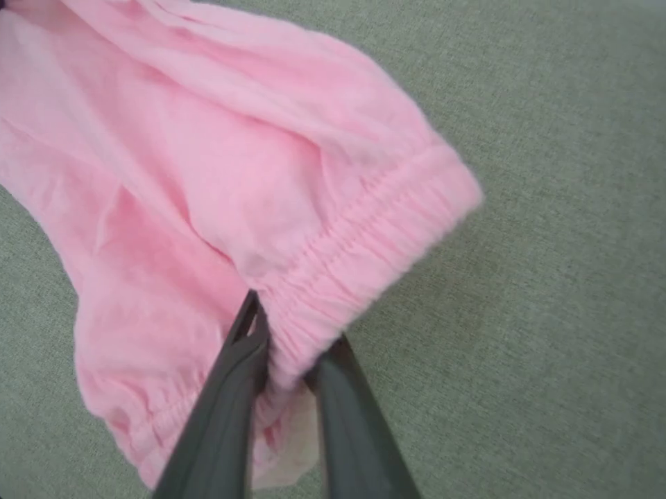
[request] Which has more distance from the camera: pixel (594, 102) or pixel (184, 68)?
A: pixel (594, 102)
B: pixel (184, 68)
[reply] A
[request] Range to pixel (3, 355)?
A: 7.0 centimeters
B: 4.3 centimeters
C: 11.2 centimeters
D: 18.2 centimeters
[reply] D
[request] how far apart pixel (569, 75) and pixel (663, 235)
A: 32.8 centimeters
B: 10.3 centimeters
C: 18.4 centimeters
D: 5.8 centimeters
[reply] B
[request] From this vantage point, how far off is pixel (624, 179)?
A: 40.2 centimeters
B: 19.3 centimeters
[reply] B
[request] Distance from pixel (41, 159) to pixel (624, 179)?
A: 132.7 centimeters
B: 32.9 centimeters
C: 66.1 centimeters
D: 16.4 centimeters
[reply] B
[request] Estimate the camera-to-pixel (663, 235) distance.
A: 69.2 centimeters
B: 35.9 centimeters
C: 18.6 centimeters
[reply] C
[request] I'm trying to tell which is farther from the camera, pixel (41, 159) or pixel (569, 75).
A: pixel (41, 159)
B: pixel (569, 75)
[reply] B
